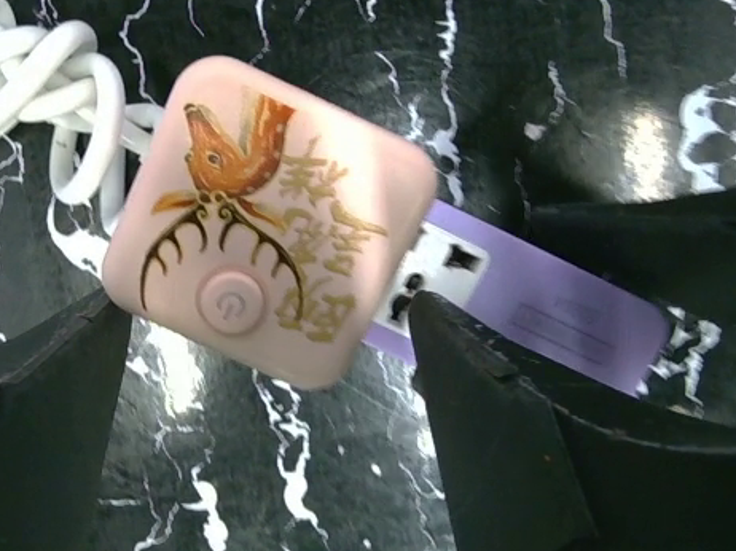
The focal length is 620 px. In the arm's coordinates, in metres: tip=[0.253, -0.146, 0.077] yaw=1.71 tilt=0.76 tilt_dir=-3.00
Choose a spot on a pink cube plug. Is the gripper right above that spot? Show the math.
Pink cube plug: pixel (262, 209)
Spot straight below the gripper: (271, 311)
Gap right in the picture ≈ -0.002 m
Gap up in the picture ≈ 0.027 m
Picture right, in the arm's axes = (cos(yaw), sin(yaw)) = (cos(1.71), sin(1.71)) = (-0.139, 0.990)
Picture up, in the arm's axes = (-sin(yaw), cos(yaw)) = (-0.990, -0.139)
Move = gap right × picture right + gap up × picture up = -0.002 × (-0.139, 0.990) + 0.027 × (-0.990, -0.139) = (-0.026, -0.006) m
New position = tip + move = (0.253, -0.146) + (-0.026, -0.006) = (0.227, -0.152) m
Distance to move = √((-0.026)² + (-0.006)²) = 0.027 m
Lined up (within 0.02 m)? 0.027 ≥ 0.02, so no
